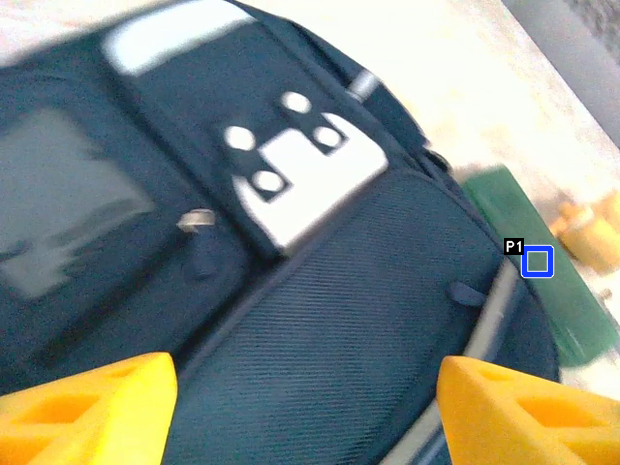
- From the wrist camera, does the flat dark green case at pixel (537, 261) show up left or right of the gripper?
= right
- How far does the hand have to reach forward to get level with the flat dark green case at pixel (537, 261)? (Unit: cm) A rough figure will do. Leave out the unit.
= 24
